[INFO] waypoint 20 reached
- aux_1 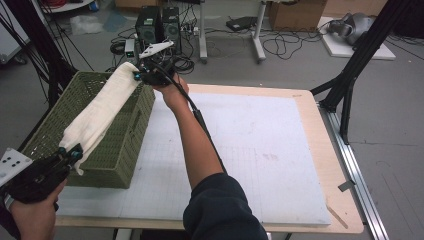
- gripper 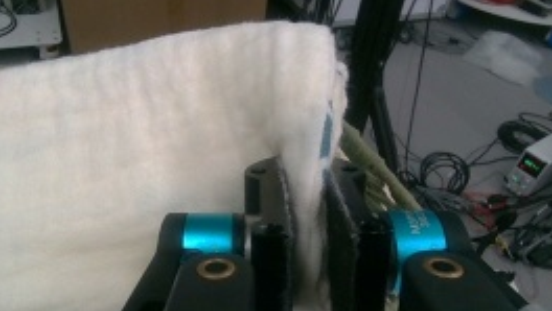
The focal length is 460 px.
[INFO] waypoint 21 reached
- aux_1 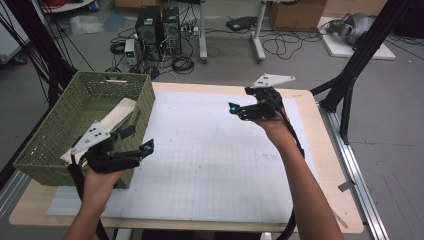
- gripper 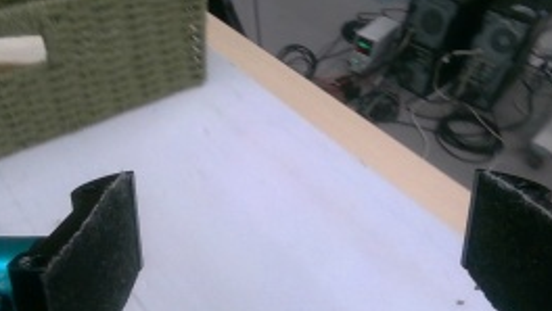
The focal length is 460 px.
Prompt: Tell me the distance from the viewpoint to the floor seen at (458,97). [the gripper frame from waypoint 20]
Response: Around 76 in.

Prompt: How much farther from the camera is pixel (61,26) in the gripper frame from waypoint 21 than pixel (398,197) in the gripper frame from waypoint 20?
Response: 4 in.

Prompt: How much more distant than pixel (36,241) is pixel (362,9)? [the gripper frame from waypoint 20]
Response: Around 42 in.

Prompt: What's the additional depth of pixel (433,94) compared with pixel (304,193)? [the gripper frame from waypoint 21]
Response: Around 51 in.

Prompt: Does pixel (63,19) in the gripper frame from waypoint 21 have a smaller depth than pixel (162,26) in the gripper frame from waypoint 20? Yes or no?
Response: Yes.

